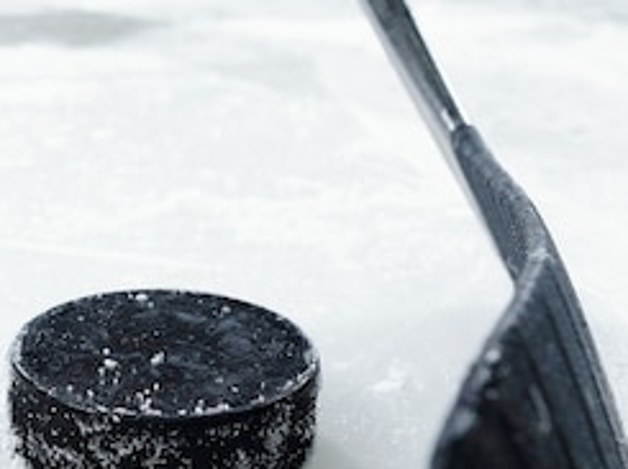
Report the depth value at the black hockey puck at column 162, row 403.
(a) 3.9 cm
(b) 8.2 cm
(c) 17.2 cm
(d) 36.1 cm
(d)
